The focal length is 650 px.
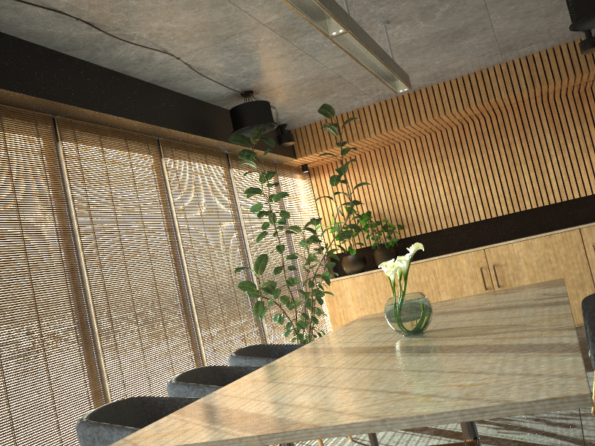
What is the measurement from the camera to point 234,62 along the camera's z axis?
6023 mm

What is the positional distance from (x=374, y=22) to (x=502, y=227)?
187 inches

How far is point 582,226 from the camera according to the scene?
8.40 meters

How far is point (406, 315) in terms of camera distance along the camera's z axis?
3.88m

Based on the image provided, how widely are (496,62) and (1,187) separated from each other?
6134 millimetres

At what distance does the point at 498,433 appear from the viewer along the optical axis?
472cm

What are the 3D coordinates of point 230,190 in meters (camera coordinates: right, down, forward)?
(-0.80, -0.38, 7.64)

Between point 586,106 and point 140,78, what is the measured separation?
6211mm

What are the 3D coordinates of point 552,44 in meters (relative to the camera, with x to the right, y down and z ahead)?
(3.08, -2.17, 7.90)

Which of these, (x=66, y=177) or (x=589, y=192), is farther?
(x=589, y=192)

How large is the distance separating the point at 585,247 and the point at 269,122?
4.52 m

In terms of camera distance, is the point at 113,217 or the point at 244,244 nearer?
the point at 113,217

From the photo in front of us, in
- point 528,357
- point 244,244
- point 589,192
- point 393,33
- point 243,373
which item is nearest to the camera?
point 528,357

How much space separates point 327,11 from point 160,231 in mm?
3026

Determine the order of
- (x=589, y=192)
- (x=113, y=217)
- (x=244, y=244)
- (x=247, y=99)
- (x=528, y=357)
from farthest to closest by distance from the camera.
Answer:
(x=589, y=192) → (x=244, y=244) → (x=247, y=99) → (x=113, y=217) → (x=528, y=357)

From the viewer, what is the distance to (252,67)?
6275 mm

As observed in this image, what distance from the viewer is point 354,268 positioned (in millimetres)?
9673

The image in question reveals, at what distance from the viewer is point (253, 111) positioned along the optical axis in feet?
22.4

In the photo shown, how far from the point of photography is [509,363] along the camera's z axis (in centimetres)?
249

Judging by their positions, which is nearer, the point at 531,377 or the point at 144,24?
the point at 531,377

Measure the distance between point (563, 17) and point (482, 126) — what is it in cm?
264

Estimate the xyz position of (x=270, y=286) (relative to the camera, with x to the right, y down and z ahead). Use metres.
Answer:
(-0.29, 0.69, 7.03)

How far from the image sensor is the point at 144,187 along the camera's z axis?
5984mm
